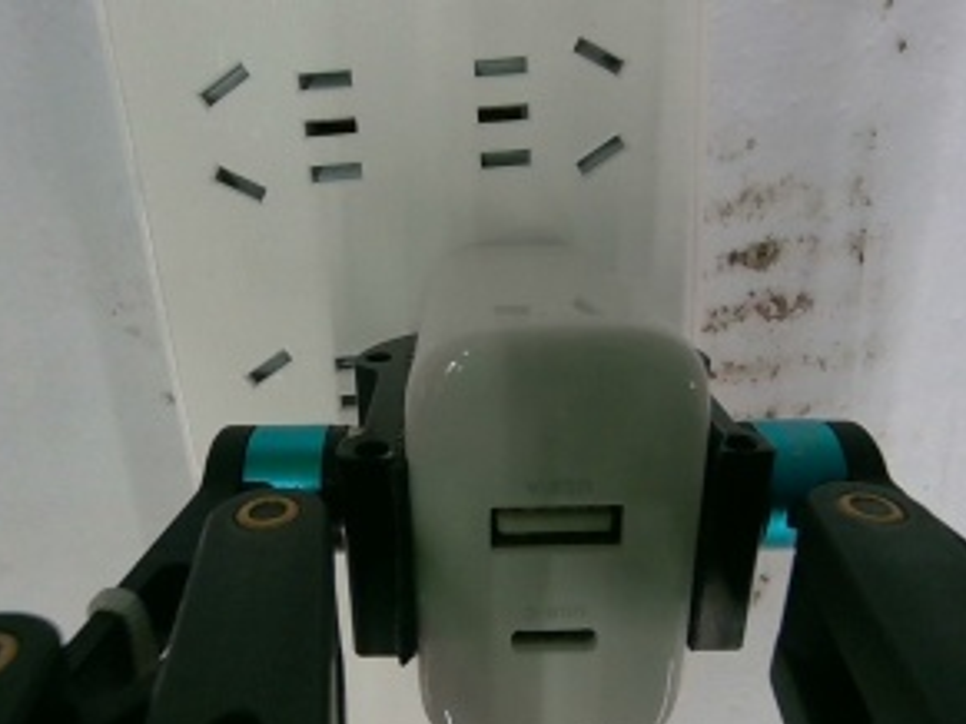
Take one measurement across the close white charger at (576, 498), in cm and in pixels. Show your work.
Actual size ≈ 3.0 cm
Edge pixels: (413, 498), (698, 498)
Apparent size = 698 − 413 = 285 px
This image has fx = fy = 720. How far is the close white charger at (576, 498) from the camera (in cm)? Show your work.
Distance = focal length × actual size ÷ apparent size = 720 × 3.0 ÷ 285 = 7.6 cm
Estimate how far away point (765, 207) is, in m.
0.139
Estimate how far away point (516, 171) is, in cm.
10.7
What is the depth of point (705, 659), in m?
0.172
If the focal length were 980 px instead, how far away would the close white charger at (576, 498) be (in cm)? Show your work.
Distance = focal length × actual size ÷ apparent size = 980 × 3.0 ÷ 285 = 10.3 cm
